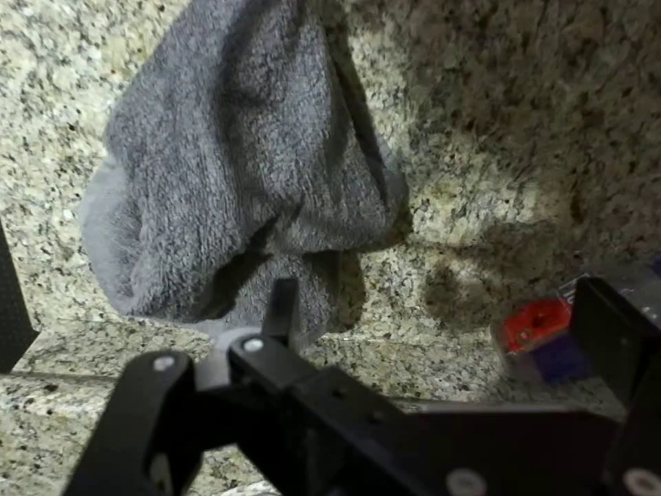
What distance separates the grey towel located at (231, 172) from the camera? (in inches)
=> 9.8 inches
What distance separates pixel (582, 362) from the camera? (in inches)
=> 17.5 inches
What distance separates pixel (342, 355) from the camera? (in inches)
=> 19.7 inches
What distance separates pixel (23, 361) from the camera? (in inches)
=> 18.3 inches
